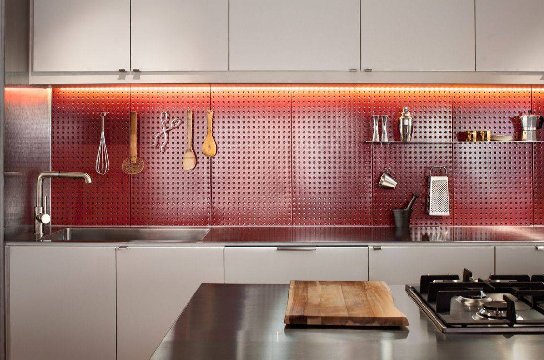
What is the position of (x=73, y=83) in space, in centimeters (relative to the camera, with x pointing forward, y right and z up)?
(281, -119, 58)

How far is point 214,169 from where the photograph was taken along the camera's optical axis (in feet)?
10.2

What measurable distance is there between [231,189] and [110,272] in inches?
37.4

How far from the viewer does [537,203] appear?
10.1 feet

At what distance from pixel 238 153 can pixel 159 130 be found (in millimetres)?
543

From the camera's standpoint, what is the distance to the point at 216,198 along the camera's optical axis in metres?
3.11

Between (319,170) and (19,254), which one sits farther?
(319,170)

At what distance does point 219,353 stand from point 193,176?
223 cm

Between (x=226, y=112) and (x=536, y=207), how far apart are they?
2144mm

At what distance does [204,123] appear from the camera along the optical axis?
312 centimetres

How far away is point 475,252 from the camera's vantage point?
2.46m

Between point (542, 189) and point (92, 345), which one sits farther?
point (542, 189)

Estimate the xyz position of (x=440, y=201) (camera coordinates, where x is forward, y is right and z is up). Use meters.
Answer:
(3.03, 1.09, -0.14)

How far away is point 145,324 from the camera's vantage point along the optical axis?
8.25 feet

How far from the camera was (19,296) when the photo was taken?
8.23 feet

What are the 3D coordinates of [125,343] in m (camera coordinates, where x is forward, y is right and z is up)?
(2.52, -0.78, -0.88)

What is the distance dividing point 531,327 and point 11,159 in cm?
261

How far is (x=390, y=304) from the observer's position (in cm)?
119

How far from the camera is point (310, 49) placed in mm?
2755

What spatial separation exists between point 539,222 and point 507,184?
0.33 metres
